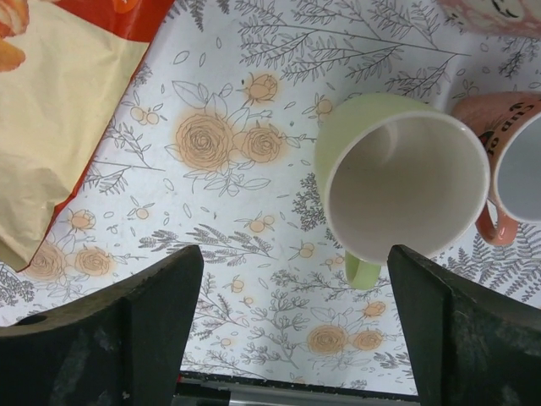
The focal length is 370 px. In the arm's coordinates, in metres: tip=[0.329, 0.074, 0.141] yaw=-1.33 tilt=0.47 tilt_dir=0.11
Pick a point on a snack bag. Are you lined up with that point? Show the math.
Snack bag: pixel (38, 58)
Going straight down, the gripper lands at: (285, 161)
Gap right in the image ≈ -0.141 m
Gap up in the image ≈ 0.074 m
Image right, in the arm's axes = (cos(yaw), sin(yaw)) = (cos(-1.33), sin(-1.33)) = (0.238, -0.971)
Image up, in the arm's axes = (-sin(yaw), cos(yaw)) = (0.971, 0.238)
Move = gap right × image right + gap up × image up = -0.141 × (0.238, -0.971) + 0.074 × (0.971, 0.238) = (0.038, 0.155) m
Goal = tip + move = (0.329, 0.074) + (0.038, 0.155) = (0.367, 0.229) m
Length of the move = √(0.038² + 0.155²) = 0.160 m
Lined up (within 0.02 m)? 0.160 ≥ 0.02, so no
